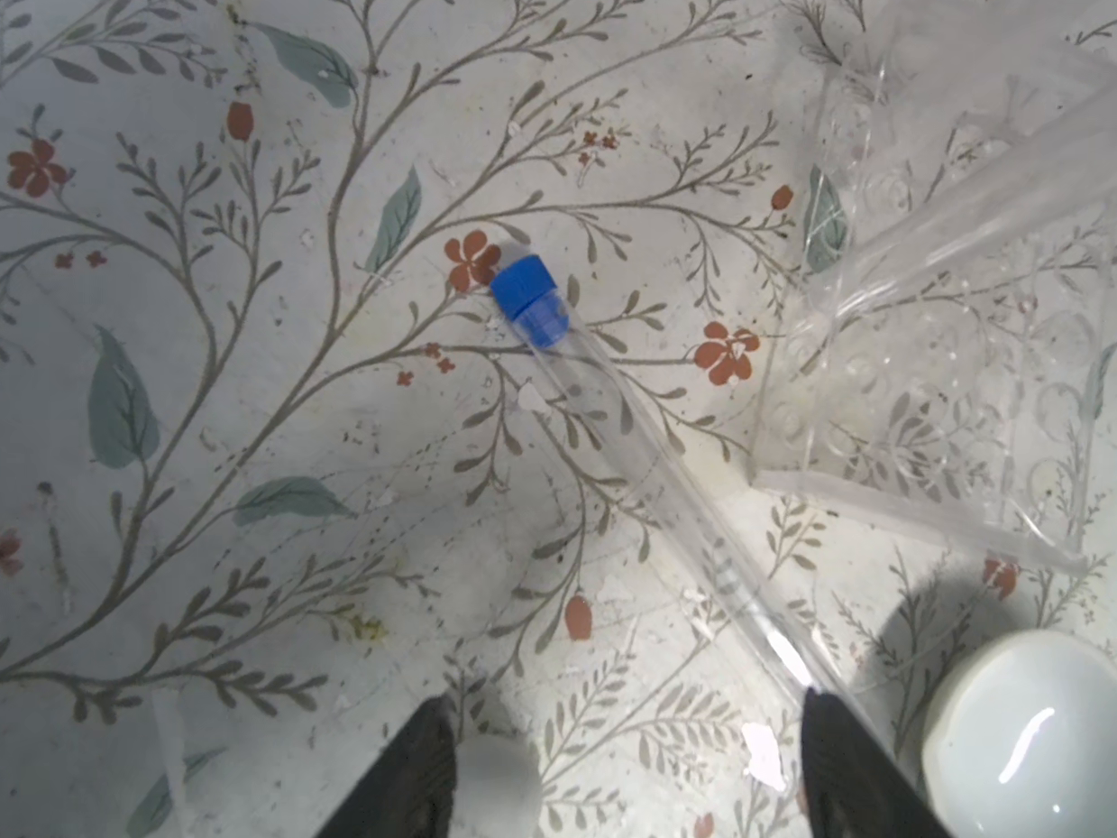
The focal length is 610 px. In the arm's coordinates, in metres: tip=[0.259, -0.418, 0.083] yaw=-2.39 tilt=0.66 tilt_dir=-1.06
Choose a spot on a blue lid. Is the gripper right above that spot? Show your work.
Blue lid: at (521, 283)
Where the gripper would land: (575, 640)
Error right in the picture ≈ -0.016 m
Error up in the picture ≈ 0.084 m
Picture right, in the arm's axes = (cos(yaw), sin(yaw)) = (cos(-2.39), sin(-2.39)) = (-0.731, -0.683)
Picture up, in the arm's axes = (-sin(yaw), cos(yaw)) = (0.683, -0.731)
Move = error right × picture right + error up × picture up = -0.016 × (-0.731, -0.683) + 0.084 × (0.683, -0.731) = (0.069, -0.050) m
Goal = tip + move = (0.259, -0.418) + (0.069, -0.050) = (0.328, -0.468) m
Length of the move = √(0.069² + (-0.050)²) = 0.085 m
Lined up (within 0.02 m)? 0.085 ≥ 0.02, so no
